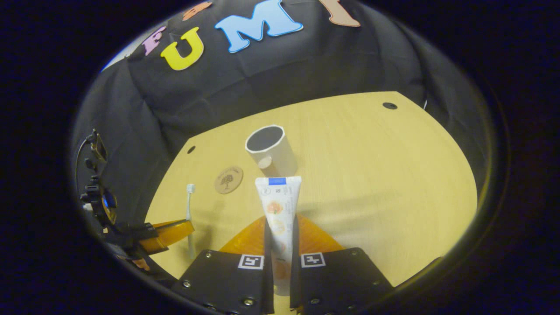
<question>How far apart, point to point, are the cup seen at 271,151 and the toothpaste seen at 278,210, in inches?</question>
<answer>4.8 inches or so.</answer>
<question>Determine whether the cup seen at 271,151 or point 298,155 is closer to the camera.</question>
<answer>The cup seen at 271,151 sits closer.</answer>
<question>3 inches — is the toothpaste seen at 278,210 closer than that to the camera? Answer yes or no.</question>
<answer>No.</answer>
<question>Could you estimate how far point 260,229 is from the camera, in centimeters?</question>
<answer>Its depth is about 11.3 centimeters.</answer>
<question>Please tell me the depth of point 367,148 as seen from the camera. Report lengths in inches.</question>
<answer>10.2 inches from the camera.</answer>
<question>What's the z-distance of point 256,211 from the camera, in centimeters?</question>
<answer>It's roughly 25.0 centimeters from the lens.</answer>
